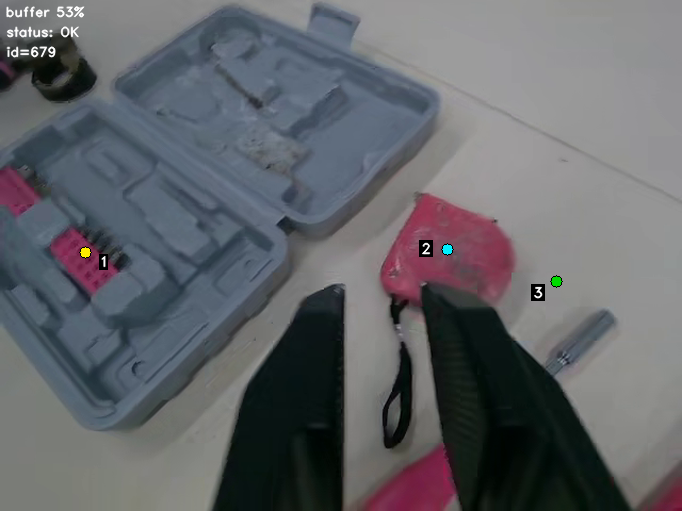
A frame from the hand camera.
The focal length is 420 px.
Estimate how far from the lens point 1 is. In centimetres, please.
About 22.1 centimetres
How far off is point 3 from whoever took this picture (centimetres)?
About 20.6 centimetres
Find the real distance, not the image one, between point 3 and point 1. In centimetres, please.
About 24.3 centimetres
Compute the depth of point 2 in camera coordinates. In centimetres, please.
About 20.8 centimetres
